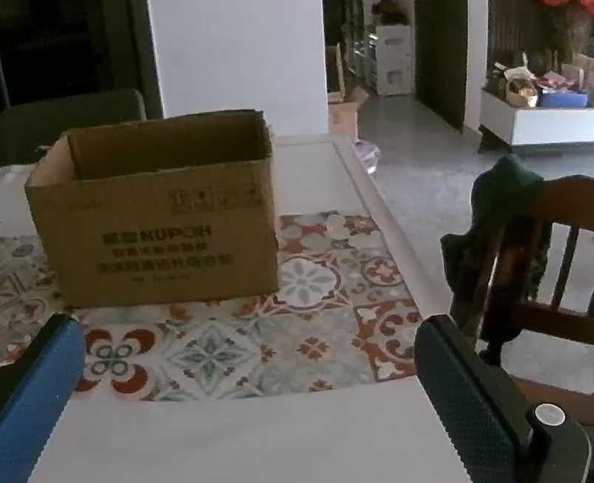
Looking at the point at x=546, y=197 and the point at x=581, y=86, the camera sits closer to the point at x=546, y=197.
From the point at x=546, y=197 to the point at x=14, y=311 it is 64 cm.
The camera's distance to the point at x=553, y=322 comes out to 54 cm.
